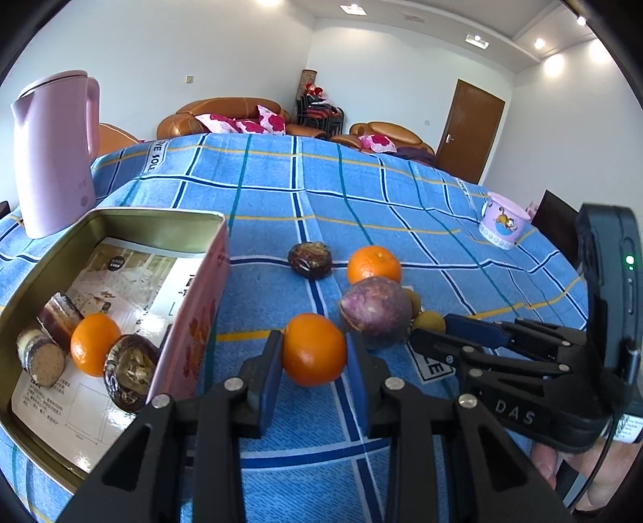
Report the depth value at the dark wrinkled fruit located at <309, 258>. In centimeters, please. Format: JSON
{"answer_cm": 20}
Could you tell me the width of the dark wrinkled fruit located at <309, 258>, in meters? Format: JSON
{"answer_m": 0.04}
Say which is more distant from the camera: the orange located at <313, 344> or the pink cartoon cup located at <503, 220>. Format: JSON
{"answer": "pink cartoon cup"}
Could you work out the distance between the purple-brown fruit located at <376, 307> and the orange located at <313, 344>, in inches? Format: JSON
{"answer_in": 2}
